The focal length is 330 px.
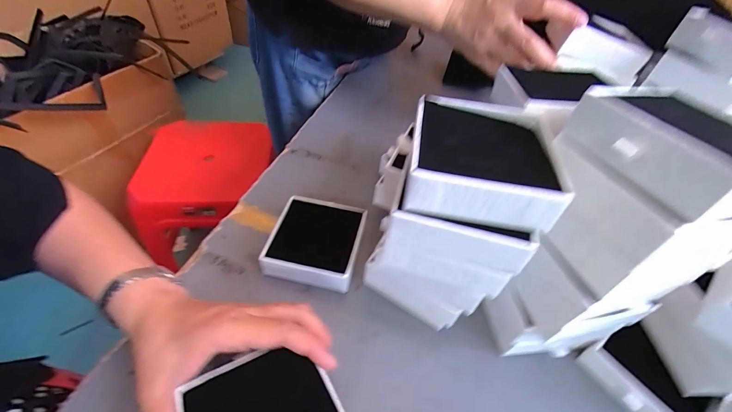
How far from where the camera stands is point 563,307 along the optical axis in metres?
0.233

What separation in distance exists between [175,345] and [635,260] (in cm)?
28.1

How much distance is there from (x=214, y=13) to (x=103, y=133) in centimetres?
135.2

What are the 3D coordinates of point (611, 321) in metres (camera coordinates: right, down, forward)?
(0.188, 0.089, 0.256)

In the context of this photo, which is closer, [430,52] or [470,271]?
[470,271]

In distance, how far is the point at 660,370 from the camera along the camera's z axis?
28.2 cm

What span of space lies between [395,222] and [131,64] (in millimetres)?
1032

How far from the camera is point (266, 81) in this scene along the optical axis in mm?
640

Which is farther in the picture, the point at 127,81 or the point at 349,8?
the point at 127,81

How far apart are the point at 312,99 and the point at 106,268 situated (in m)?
0.436

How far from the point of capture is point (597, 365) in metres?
0.294

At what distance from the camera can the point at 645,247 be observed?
0.571ft

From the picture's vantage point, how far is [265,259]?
324mm

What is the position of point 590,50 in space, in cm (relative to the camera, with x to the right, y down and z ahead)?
(24.3, -16.8, 36.1)

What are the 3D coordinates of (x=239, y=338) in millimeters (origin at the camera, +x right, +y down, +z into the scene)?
(-83, 87, 220)

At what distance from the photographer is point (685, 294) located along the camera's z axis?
0.852ft

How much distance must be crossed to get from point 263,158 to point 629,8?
0.975 meters

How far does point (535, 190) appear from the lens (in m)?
0.179

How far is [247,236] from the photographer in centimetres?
37.8

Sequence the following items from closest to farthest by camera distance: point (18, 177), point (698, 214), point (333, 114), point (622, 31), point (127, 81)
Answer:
1. point (698, 214)
2. point (18, 177)
3. point (622, 31)
4. point (333, 114)
5. point (127, 81)

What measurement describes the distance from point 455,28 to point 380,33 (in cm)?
21.0

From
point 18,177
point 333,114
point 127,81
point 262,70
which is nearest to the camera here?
point 18,177
